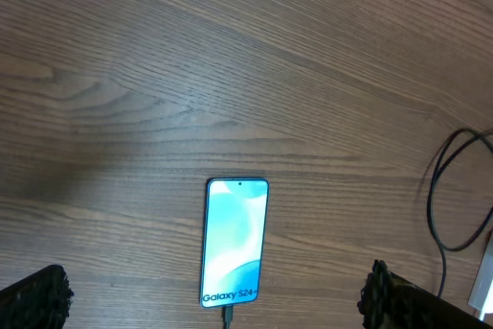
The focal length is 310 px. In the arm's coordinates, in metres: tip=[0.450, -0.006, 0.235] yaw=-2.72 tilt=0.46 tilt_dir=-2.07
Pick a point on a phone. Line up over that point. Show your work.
Phone: at (236, 196)
Spot straight below the gripper: (134, 165)
Gap right in the picture ≈ 0.111 m
Gap up in the picture ≈ -0.041 m
Picture right, in the arm's axes = (cos(yaw), sin(yaw)) = (cos(-2.72), sin(-2.72)) = (-0.912, -0.409)
Picture up, in the arm's axes = (-sin(yaw), cos(yaw)) = (0.409, -0.912)
Move = gap right × picture right + gap up × picture up = 0.111 × (-0.912, -0.409) + (-0.041) × (0.409, -0.912) = (-0.118, -0.008) m
Goal = tip + move = (0.450, -0.006) + (-0.118, -0.008) = (0.332, -0.014) m
Distance to move = √((-0.118)² + (-0.008)²) = 0.118 m
Lined up to begin with (within 0.02 m)? 0.118 ≥ 0.02, so no
